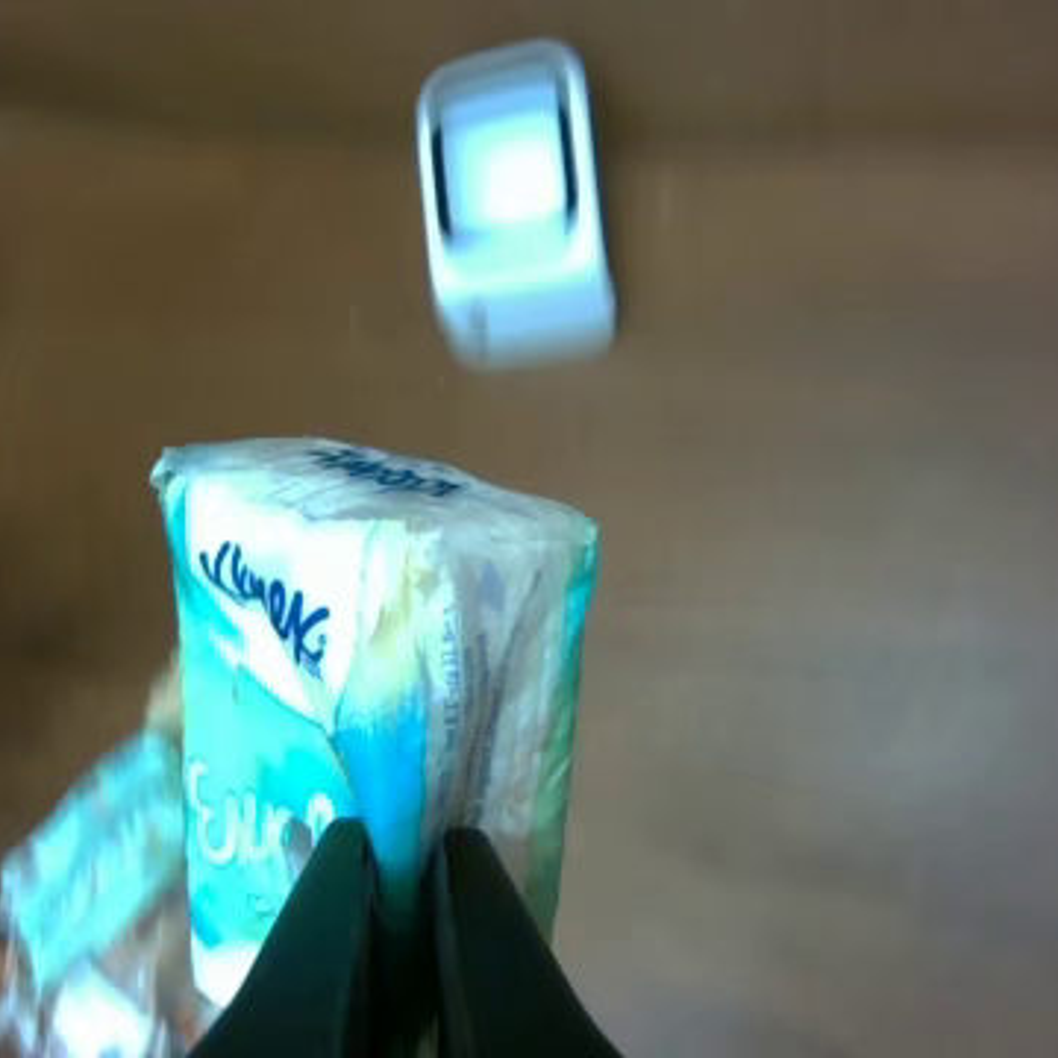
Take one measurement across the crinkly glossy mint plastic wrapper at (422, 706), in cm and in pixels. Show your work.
Actual size ≈ 4.9 cm
Endpoints: (185, 726), (578, 694)
Size in the image = √((578 − 185)² + (726 − 694)²) = 394 px
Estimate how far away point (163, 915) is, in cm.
46.4
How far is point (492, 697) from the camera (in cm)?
9.6
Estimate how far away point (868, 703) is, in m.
0.419
